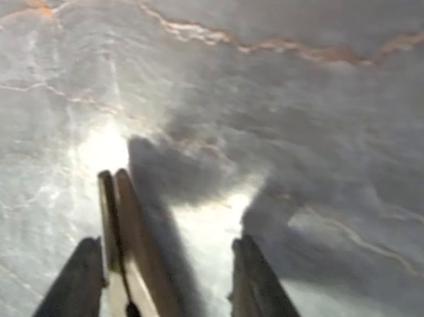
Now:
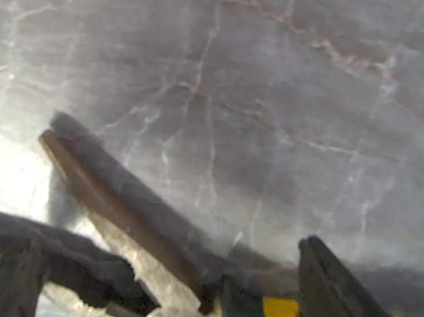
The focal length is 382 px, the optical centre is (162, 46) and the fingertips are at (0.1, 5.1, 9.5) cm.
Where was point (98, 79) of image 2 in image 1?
[13, 166]
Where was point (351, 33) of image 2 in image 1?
[176, 119]
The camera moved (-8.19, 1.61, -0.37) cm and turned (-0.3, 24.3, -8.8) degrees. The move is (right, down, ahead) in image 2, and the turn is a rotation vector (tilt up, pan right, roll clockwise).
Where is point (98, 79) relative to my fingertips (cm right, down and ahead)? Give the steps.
Same point in image 1: (13, 166)
Lens distortion: small
Without the rotation = (13, 166) rotated by (0.3, -24.3, 8.8) degrees = (-253, 157)
Disparity in x = -253 - 98 = -351 px
Pixels from centre = -253 - 162 = -415 px
Depth = (focal length * move right - pixels from centre * move ahead) / disparity = (382 * (-8.19) - (-415) * (-0.37)) / (-351) = (-3128.58 - 153.55) / (-351) = -3282.13 / (-351) = 9.4 cm
Right of the camera = (x - centre x) * depth / focal length = (98 - 162) * 9.4 / 382 = -1.6 cm
Down from the camera = (y - centre y) * depth / focal length = (79 - 46) * 9.4 / 382 = 0.8 cm
From the fingertips = (right, down, depth) - fingertips = (-1.6, 0.8, 9.4) - (0.1, 5.1, 9.5) = (-1.7, -4.3, -0.1) cm
Would closing now pinch that exact spot? no
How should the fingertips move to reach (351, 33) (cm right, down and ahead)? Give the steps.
Same point in image 1: (176, 119)
Lens distortion: small
Without the rotation = (176, 119) rotated by (0.3, -24.3, 8.8) degrees = (-6, 111)
Disparity in x = -6 - 351 = -357 px
Pixels from centre = -6 - 162 = -168 px
Depth = (focal length * move right - pixels from centre * move ahead) / disparity = (382 * (-8.19) - (-168) * (-0.37)) / (-357) = (-3128.58 - 62.16) / (-357) = -3190.74 / (-357) = 8.9 cm
Right of the camera = (x - centre x) * depth / focal length = (351 - 162) * 8.9 / 382 = 4.4 cm
Down from the camera = (y - centre y) * depth / focal length = (33 - 46) * 8.9 / 382 = -0.3 cm
From the fingertips = (right, down, depth) - fingertips = (4.4, -0.3, 8.9) - (0.1, 5.1, 9.5) = (4.3, -5.4, -0.6) cm
Would closing now pinch that exact spot? no
